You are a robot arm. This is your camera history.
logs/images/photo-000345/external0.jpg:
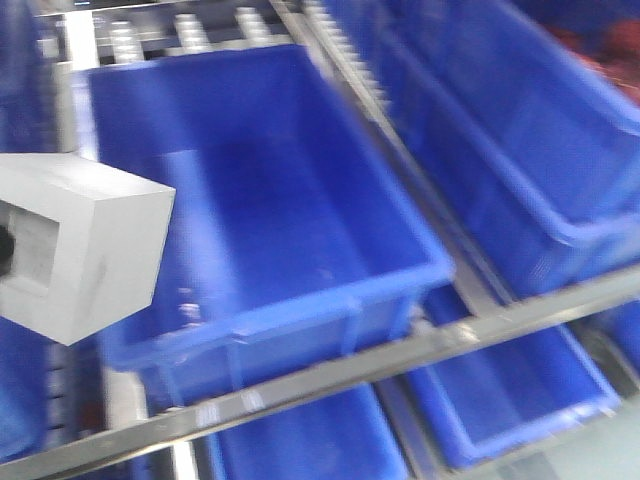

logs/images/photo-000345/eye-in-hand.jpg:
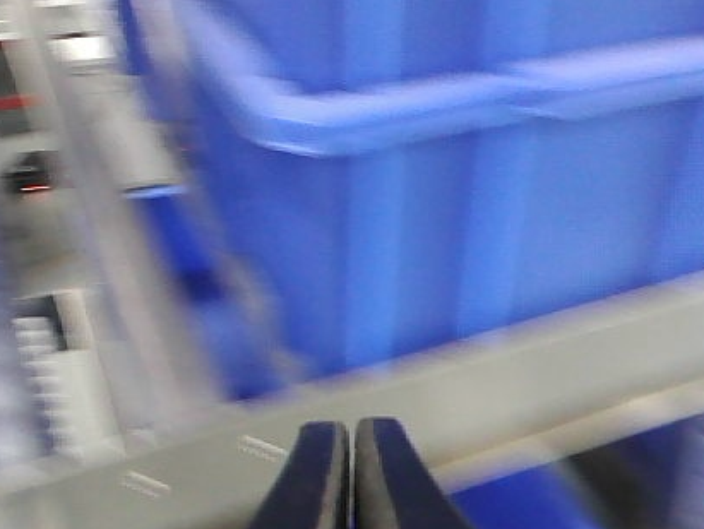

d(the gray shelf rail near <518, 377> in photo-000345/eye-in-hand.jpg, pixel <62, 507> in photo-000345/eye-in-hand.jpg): 26.2 cm
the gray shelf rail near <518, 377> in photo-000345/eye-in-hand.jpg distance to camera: 50.5 cm
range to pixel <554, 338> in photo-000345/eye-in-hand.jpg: 50.4 cm
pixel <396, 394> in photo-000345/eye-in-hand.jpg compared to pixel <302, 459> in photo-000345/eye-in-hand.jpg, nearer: Pixel <302, 459> in photo-000345/eye-in-hand.jpg
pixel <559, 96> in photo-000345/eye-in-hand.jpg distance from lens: 41.4 cm
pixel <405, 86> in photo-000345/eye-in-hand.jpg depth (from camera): 40.2 cm
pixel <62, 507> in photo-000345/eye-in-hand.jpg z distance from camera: 41.6 cm
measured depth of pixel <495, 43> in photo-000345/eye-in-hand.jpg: 41.0 cm
